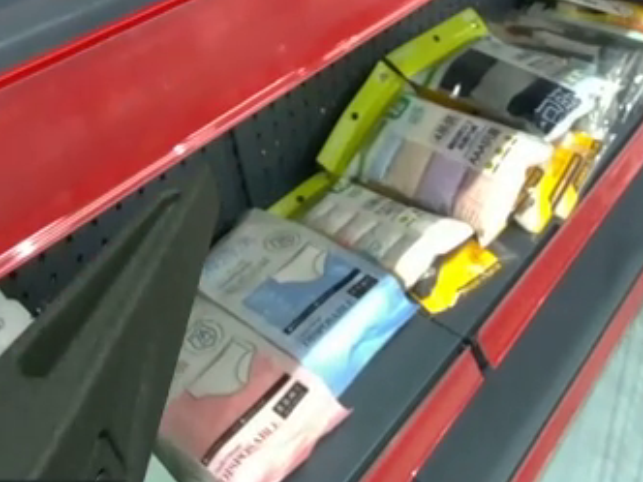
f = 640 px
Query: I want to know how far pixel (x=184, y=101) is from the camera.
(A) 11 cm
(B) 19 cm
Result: B
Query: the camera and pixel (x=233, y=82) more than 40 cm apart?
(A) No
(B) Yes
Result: A
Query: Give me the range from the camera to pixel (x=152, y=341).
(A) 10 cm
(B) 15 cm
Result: A
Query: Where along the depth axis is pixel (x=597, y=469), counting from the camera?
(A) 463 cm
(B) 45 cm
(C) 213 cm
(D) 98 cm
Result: D
